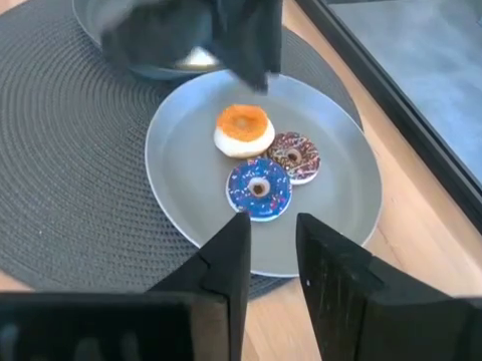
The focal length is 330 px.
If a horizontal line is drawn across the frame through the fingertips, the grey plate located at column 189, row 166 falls above it.
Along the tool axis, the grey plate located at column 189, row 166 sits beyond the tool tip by 6 inches.
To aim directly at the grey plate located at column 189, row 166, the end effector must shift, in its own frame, down.
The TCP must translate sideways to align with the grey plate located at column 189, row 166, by 2 inches to the left.
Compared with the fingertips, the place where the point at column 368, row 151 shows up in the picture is higher.
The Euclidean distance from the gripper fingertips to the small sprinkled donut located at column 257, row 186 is 5 inches.
